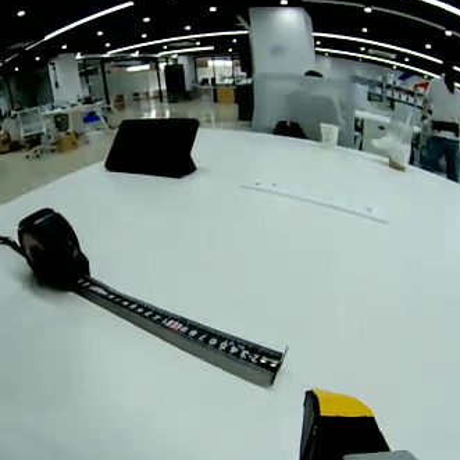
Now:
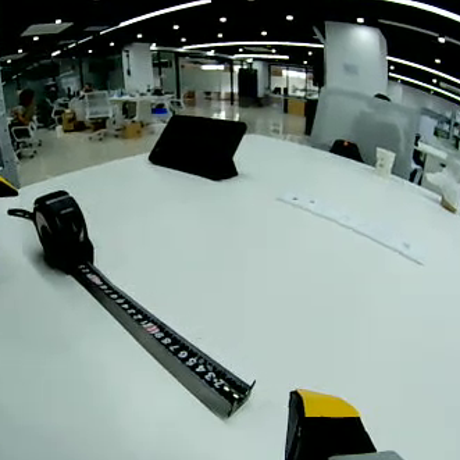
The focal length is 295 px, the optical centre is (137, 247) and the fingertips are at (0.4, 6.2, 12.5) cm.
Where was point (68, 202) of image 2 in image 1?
[57, 218]
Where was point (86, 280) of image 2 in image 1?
[91, 293]
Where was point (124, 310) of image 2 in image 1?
[140, 314]
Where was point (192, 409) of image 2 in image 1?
[231, 386]
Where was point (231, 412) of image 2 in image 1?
[273, 379]
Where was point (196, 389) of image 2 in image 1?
[233, 368]
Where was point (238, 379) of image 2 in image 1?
[270, 350]
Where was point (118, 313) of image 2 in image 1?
[135, 318]
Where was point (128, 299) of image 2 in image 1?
[140, 303]
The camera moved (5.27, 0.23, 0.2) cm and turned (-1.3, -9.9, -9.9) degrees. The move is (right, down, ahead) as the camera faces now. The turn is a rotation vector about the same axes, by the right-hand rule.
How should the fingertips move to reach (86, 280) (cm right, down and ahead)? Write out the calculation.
Same point in image 1: (91, 293)
Lens distortion: small
Corrected for the turn = (91, 293) rotated by (1.3, 9.9, 9.9) degrees = (136, 282)
Disparity in x = 136 - 86 = 50 px
Pixels from centre = 136 - 137 = -1 px
Depth = (focal length * move right - pixels from centre * move ahead) / disparity = (295 * 5.27 - (-1) * 0.2) / 50 = (1554.65 - (-0.2)) / 50 = 1554.85 / 50 = 31.1 cm
Right of the camera = (x - centre x) * depth / focal length = (86 - 137) * 31.1 / 295 = -5.4 cm
Down from the camera = (y - centre y) * depth / focal length = (280 - 247) * 31.1 / 295 = 3.5 cm
From the fingertips = (right, down, depth) - fingertips = (-5.4, 3.5, 31.1) - (0.4, 6.2, 12.5) = (-5.8, -2.7, 18.6) cm
Between the fingers? no
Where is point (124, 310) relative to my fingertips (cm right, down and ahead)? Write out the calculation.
Same point in image 1: (140, 314)
Lens distortion: small
Corrected for the turn = (140, 314) rotated by (1.3, 9.9, 9.9) degrees = (180, 312)
Disparity in x = 180 - 124 = 56 px
Pixels from centre = 180 - 137 = 43 px
Depth = (focal length * move right - pixels from centre * move ahead) / disparity = (295 * 5.27 - 43 * 0.2) / 56 = (1554.65 - 8.6) / 56 = 1546.05 / 56 = 27.6 cm
Right of the camera ≈ -1.3 cm
Down from the camera ≈ 6.0 cm
From the fingertips = (right, down, depth) - fingertips = (-1.3, 6.0, 27.6) - (0.4, 6.2, 12.5) = (-1.7, -0.2, 15.1) cm
Between the fingers? no
